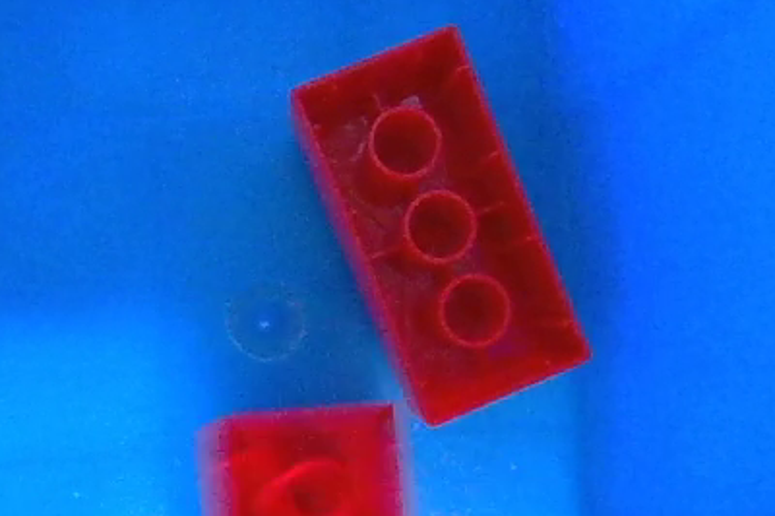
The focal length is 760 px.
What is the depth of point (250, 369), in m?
0.15
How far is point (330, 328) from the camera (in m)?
0.15
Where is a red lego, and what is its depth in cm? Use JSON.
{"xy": [419, 183], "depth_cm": 13.0}
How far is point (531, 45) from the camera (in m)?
0.15
